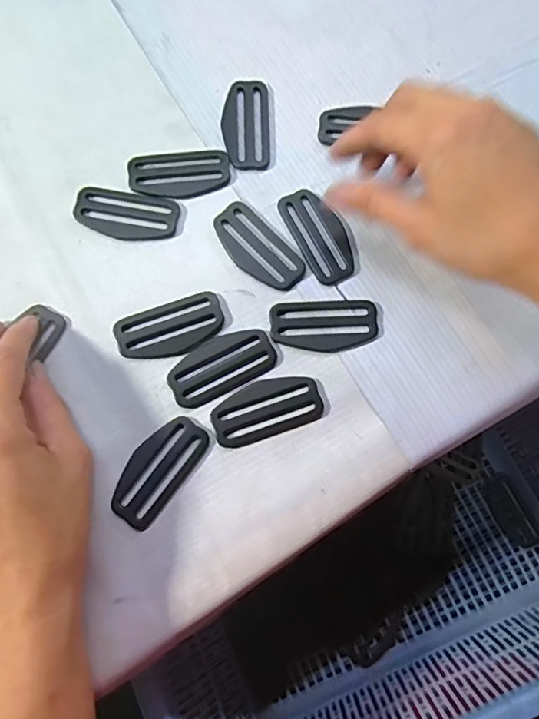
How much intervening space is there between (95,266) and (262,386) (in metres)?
0.12

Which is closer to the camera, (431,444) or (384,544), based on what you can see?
(431,444)

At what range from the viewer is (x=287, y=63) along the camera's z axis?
0.33 meters

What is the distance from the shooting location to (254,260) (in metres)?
0.30

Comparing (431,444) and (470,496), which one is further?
(470,496)

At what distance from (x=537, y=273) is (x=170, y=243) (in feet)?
0.63

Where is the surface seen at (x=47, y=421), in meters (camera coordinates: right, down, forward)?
(-0.110, 0.031, 0.255)

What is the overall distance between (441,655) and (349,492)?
0.698 ft

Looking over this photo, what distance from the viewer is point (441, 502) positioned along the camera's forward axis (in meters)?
0.44

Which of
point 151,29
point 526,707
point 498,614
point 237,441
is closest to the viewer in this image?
point 237,441

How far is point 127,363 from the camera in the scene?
285 millimetres

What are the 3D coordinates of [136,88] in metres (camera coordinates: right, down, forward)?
(-0.084, -0.171, 0.326)

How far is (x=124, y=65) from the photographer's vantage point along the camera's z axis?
0.33 metres

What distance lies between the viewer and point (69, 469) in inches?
9.50

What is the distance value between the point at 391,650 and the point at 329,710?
0.07 m

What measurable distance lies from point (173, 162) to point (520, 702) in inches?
15.16

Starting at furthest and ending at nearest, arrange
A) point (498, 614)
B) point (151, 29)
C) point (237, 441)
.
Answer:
1. point (498, 614)
2. point (151, 29)
3. point (237, 441)

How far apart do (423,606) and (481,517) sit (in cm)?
8.8

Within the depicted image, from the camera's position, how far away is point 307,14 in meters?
0.34

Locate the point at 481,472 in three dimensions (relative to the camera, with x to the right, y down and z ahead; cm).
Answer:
(18.3, 9.8, 44.7)

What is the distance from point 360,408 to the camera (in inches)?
11.02

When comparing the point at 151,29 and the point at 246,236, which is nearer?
the point at 246,236

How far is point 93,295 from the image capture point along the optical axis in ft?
0.96
